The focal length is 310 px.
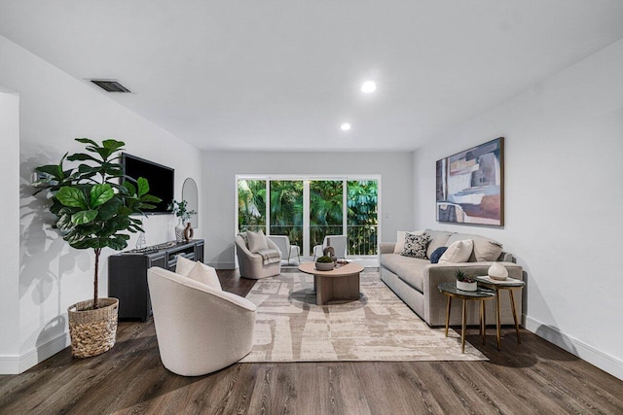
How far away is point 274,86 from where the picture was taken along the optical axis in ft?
10.3

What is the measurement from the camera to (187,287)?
7.43 ft

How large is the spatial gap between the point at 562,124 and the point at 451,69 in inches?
46.4

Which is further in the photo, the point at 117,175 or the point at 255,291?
the point at 255,291

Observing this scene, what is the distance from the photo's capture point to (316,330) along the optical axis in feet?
10.5

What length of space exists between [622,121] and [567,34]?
0.79 metres

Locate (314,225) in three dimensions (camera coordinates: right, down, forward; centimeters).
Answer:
(8, 41, 694)

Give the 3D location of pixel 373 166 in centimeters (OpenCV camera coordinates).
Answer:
(133, -88, 671)

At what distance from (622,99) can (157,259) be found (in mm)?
4580

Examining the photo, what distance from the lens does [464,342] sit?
282 centimetres

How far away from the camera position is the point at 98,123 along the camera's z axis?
3.34 meters

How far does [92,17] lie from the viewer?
2047 mm

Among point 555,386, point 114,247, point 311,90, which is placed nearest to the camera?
point 555,386

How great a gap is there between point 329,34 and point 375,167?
15.3ft

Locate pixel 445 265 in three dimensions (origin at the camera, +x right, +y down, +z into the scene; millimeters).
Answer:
(1406, 613, 3279)

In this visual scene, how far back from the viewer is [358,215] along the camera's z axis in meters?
6.97

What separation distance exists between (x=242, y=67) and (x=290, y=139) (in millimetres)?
2720

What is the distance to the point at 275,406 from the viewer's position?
203 cm

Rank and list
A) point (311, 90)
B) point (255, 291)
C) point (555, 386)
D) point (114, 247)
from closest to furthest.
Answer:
point (555, 386) → point (114, 247) → point (311, 90) → point (255, 291)

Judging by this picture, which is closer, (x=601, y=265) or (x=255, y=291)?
(x=601, y=265)

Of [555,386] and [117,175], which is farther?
[117,175]

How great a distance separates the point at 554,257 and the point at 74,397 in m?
4.08

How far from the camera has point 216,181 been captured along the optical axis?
6598 mm
